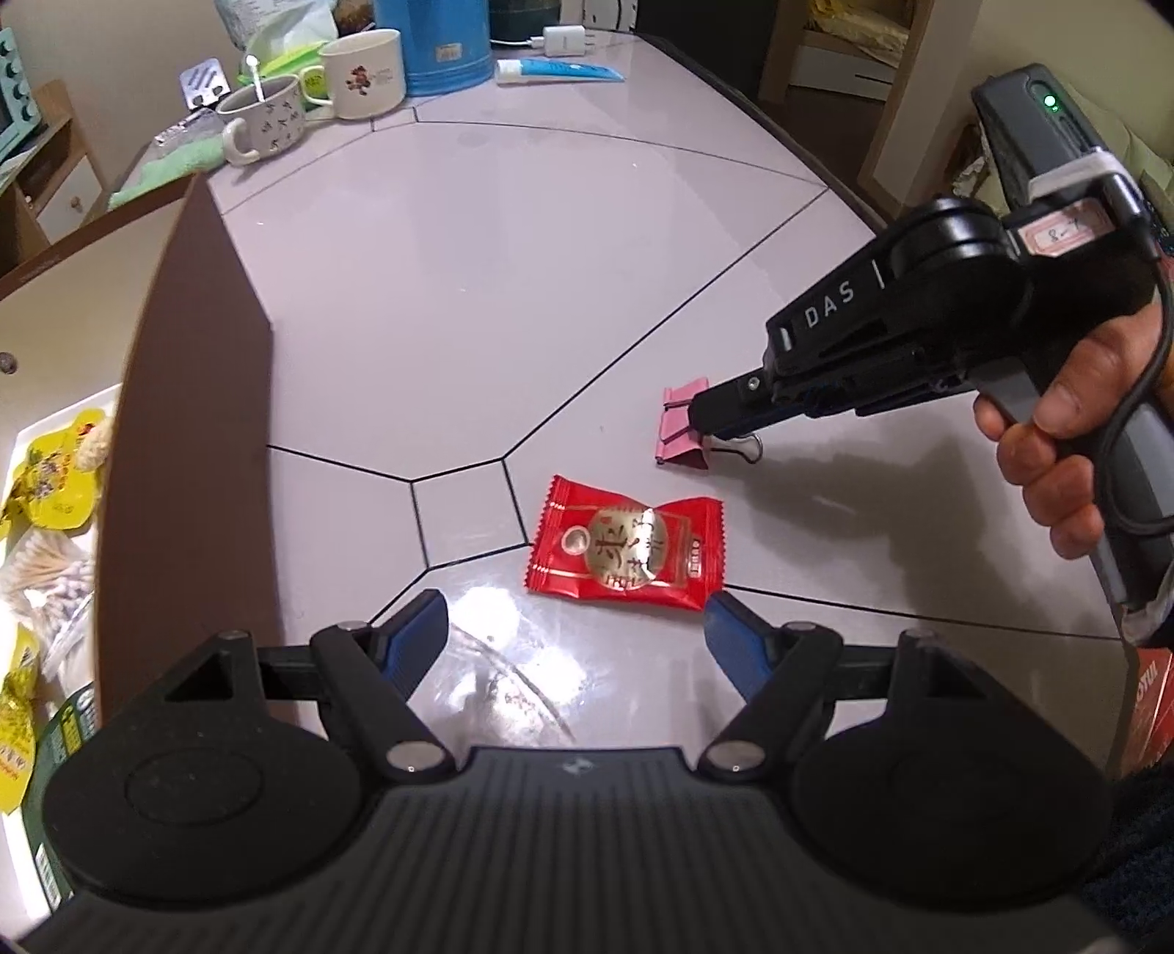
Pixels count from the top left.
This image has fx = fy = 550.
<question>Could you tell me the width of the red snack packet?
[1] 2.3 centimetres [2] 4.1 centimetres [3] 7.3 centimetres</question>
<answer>[2] 4.1 centimetres</answer>
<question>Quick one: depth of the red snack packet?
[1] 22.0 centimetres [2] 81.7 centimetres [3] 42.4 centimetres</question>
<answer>[1] 22.0 centimetres</answer>
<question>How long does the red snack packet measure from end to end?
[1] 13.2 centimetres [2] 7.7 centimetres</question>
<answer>[2] 7.7 centimetres</answer>
